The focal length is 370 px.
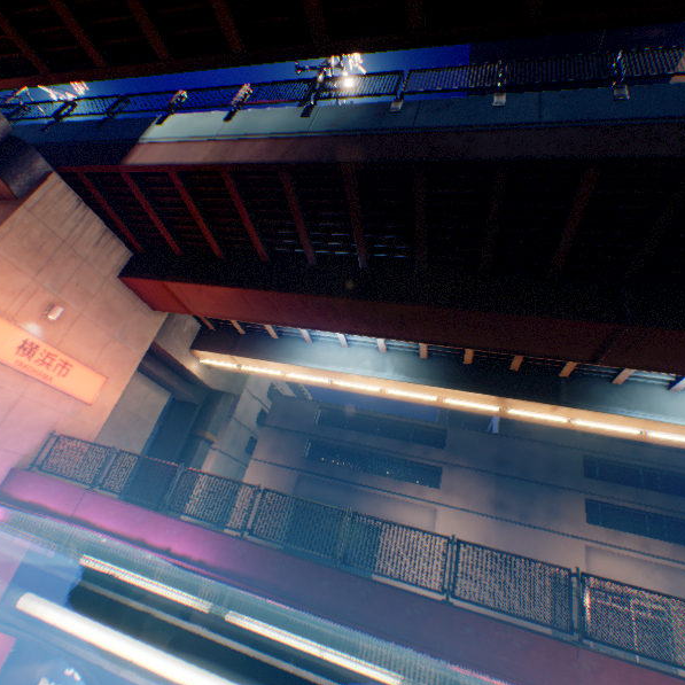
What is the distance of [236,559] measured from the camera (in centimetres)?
867

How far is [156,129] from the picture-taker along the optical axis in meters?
11.5

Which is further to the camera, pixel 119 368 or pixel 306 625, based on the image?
pixel 119 368

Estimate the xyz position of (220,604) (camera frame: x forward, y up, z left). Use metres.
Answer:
(4.72, -3.31, 1.53)

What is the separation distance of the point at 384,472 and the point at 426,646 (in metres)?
23.3

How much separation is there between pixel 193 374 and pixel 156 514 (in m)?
10.3

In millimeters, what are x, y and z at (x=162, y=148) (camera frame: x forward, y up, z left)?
(10882, 5722, 5298)

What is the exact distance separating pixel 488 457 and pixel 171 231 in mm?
25991

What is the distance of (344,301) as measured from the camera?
11144mm

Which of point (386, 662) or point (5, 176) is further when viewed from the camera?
point (5, 176)

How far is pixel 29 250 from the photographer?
35.7ft

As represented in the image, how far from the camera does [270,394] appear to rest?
4229cm

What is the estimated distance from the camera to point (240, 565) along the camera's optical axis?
860 centimetres

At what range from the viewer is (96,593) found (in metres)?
2.37

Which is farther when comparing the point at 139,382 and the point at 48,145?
the point at 139,382

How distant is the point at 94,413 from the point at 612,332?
1665 centimetres

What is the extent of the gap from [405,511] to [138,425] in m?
19.2

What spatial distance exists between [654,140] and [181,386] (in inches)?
820

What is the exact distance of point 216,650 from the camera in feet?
6.85

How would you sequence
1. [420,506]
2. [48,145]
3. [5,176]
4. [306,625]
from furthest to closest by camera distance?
[420,506], [48,145], [5,176], [306,625]

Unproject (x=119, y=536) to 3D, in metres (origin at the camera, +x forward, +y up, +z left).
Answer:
(9.52, -4.93, 5.65)

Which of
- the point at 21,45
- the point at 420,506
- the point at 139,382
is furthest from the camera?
the point at 420,506

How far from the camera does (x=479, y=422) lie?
54.9 metres
